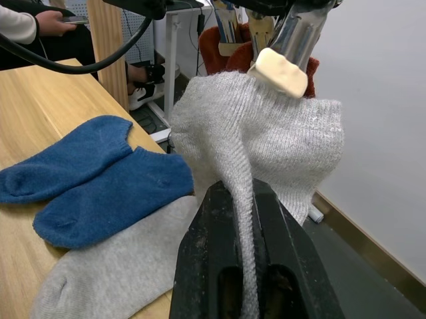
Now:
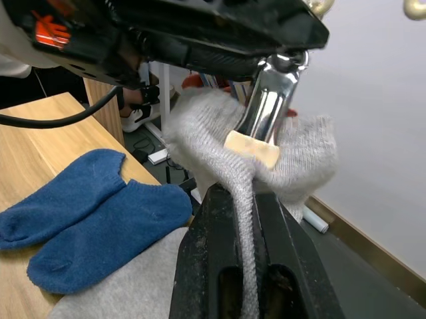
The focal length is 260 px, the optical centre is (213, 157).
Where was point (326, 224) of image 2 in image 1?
[321, 215]
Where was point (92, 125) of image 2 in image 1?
[99, 93]
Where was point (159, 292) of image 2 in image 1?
[162, 254]
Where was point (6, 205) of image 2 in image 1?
[12, 162]
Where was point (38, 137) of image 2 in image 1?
[45, 100]
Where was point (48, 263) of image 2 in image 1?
[53, 219]
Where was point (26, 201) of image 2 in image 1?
[32, 159]
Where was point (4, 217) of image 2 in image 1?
[10, 172]
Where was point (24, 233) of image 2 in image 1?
[29, 189]
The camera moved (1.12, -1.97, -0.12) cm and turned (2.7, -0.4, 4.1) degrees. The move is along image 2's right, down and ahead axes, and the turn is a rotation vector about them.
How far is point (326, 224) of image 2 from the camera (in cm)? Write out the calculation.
Same point in image 1: (321, 215)
Lens distortion: small
With the camera's turn undone = (321, 215) rotated by (-2.7, 0.4, -4.1) degrees = (329, 220)
Parallax in y = 220 - 224 = -4 px, too small to triangulate
Estimated depth ≈ 105.7 cm
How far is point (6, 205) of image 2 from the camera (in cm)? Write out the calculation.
Same point in image 1: (12, 162)
Lens distortion: small
With the camera's turn undone = (12, 162) rotated by (-2.7, 0.4, -4.1) degrees = (16, 188)
Parallax in y = 188 - 205 = -17 px
Pixels from centre = 188 - 157 = 31 px
Depth = (focal length · move down - pixels from centre · move ahead) / parallax = (260 · (-1.97) - 31 · (-0.12)) / (-17) = (-512.2 - (-3.72)) / (-17) = -508.48 / (-17) = 29.9 cm
